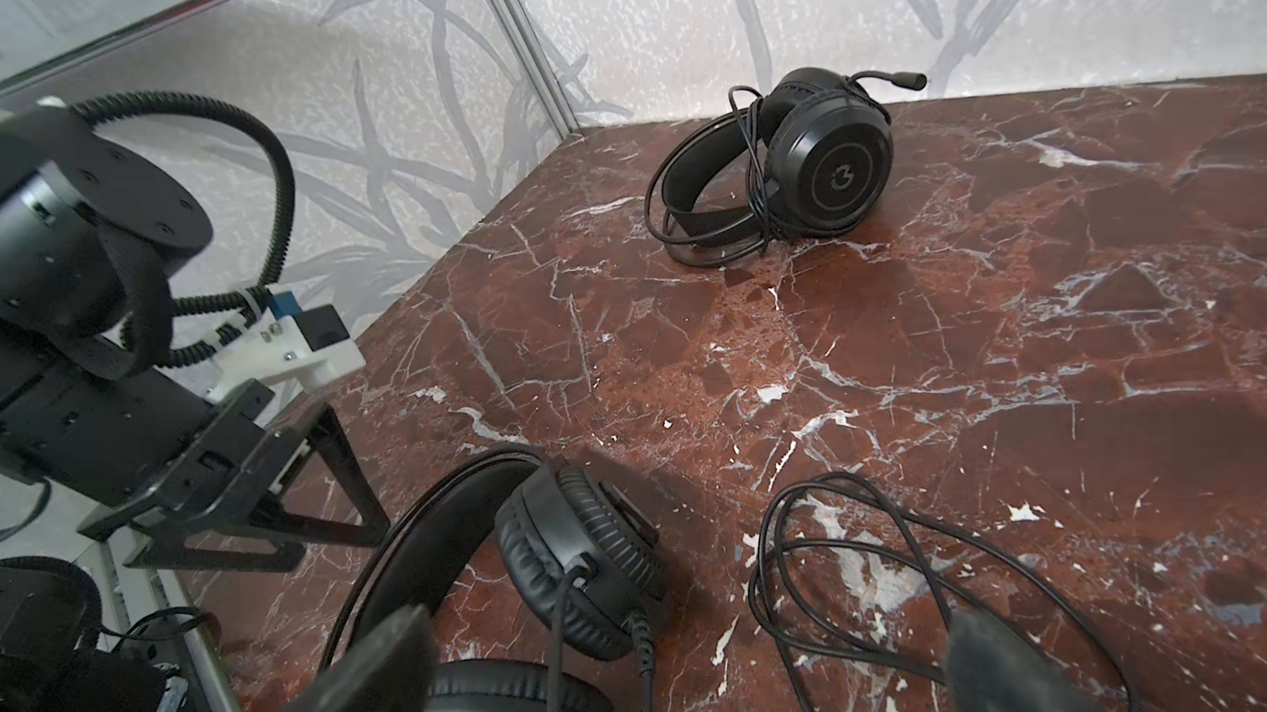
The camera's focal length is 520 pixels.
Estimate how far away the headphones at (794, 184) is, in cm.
44.8
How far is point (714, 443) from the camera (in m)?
0.358
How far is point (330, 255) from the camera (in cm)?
68.8
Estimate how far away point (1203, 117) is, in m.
0.389
